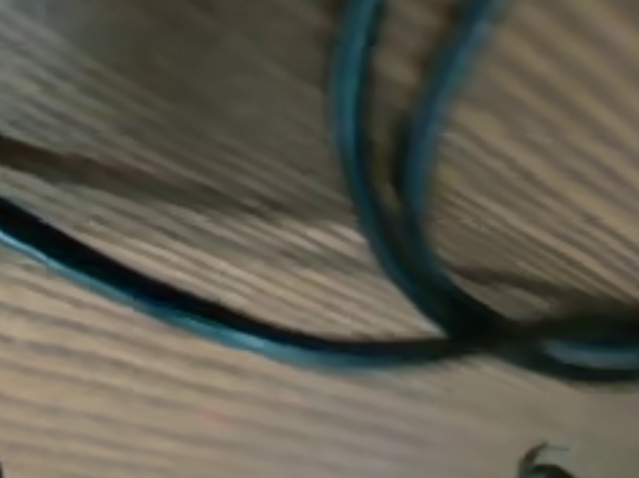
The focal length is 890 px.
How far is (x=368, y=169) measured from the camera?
0.12 metres

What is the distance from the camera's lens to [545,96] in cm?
11.5

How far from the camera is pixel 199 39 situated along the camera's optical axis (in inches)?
3.78

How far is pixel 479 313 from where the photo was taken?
161 mm

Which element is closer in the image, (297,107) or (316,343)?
(297,107)

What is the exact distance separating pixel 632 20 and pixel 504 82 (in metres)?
0.02

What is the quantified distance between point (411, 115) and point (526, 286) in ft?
0.18

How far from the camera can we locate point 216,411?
7.05 inches

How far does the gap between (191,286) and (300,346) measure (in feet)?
0.09

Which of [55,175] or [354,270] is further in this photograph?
[354,270]

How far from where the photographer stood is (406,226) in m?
0.13

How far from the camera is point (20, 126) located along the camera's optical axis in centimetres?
10.2

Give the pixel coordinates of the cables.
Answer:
[352, 80]

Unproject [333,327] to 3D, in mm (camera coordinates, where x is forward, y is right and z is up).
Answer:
(157, 2, -15)

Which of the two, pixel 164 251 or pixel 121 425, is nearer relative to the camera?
pixel 164 251

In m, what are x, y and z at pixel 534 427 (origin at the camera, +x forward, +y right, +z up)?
(0.218, 0.051, -0.045)

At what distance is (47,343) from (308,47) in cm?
7.5

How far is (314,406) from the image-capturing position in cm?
18.4
